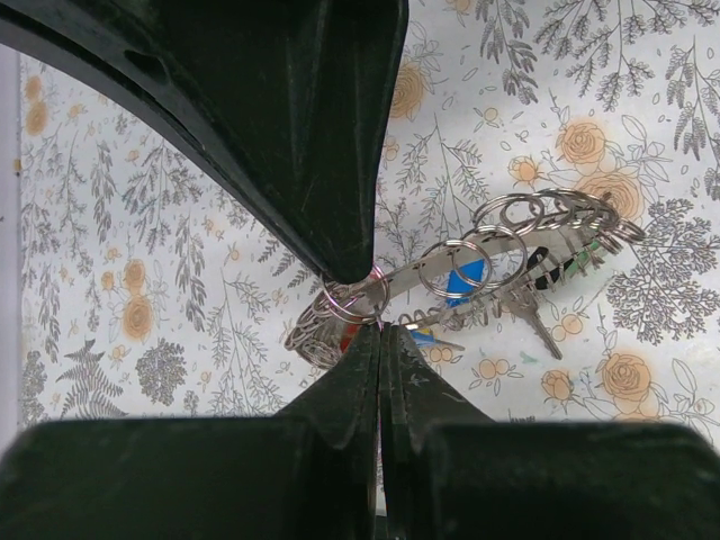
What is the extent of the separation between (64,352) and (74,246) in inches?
4.31

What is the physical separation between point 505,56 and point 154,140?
13.25 inches

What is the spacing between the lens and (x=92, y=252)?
50.9cm

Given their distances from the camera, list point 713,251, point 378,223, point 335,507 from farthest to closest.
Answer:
point 378,223 > point 713,251 > point 335,507

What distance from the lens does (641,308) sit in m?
0.27

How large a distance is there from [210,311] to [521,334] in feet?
0.86

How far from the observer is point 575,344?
0.29 m

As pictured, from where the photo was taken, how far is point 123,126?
0.51 m

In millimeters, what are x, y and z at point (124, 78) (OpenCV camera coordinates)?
(-51, -42, 108)

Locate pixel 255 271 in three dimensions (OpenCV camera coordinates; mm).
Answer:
(-86, 1, 409)

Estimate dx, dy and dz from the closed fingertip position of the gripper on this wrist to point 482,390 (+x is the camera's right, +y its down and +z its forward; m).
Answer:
(0.072, 0.059, 0.163)

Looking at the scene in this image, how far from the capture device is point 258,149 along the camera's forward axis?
11.6 centimetres

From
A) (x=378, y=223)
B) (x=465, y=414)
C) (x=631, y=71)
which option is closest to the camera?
(x=465, y=414)

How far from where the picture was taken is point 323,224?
0.13 meters

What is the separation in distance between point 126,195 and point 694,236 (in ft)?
1.59

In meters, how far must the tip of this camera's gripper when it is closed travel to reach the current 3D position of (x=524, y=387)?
0.19

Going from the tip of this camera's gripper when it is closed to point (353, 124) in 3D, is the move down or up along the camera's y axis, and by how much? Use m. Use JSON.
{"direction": "up", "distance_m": 0.060}

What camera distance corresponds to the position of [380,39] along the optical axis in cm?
12.4

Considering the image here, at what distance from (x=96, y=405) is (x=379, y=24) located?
0.49 m

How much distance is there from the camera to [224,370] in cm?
41.3

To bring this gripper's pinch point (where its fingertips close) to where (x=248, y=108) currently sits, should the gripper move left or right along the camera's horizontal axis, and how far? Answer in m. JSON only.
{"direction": "left", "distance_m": 0.034}

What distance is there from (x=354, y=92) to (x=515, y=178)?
8.41 inches

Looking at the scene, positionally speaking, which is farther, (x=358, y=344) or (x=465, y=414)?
(x=358, y=344)

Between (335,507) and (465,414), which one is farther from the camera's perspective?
(465,414)

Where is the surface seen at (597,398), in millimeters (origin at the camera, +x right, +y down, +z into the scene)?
(143, 77, 279)

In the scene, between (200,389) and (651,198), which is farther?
(200,389)

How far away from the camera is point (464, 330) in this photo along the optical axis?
0.32m
